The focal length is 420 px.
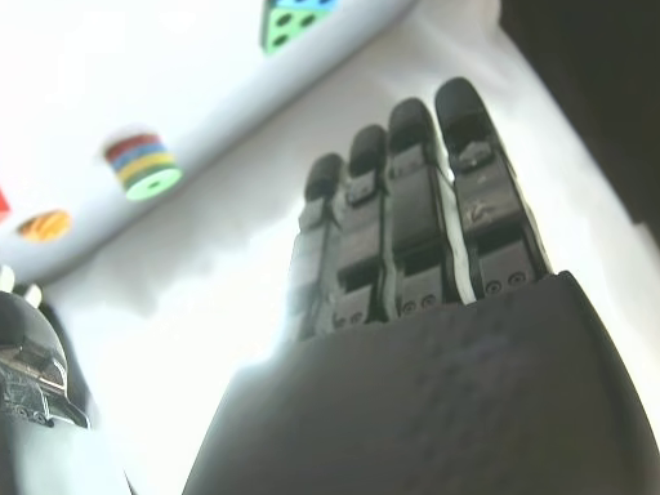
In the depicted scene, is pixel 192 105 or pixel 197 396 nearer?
pixel 192 105

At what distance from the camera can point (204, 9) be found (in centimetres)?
21.7

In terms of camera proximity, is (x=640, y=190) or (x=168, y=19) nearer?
(x=168, y=19)

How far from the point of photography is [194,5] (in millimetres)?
210

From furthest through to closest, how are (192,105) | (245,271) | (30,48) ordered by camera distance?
(245,271) → (192,105) → (30,48)

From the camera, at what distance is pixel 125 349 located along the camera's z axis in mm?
459

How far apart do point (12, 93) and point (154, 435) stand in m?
0.374

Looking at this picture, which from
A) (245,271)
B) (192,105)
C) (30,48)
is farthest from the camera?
(245,271)

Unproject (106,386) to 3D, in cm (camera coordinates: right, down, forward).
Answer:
(-24.4, 15.1, 46.5)

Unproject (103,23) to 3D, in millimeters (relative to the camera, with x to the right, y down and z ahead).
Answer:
(-100, -99, 191)

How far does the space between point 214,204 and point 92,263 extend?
0.176 m

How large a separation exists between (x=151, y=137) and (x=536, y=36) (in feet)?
1.019

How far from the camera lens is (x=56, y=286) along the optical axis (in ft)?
1.647

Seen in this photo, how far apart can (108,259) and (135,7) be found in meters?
0.344

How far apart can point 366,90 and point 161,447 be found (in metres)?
0.415

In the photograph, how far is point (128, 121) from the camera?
0.902 ft

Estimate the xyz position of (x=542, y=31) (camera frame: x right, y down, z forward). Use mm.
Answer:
(172, -175, 343)

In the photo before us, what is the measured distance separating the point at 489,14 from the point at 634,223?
214 millimetres

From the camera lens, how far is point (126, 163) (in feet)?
0.978

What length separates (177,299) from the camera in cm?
44.0

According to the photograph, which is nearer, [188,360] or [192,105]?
[192,105]

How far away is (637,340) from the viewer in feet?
1.156

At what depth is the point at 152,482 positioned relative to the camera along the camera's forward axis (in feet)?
1.509
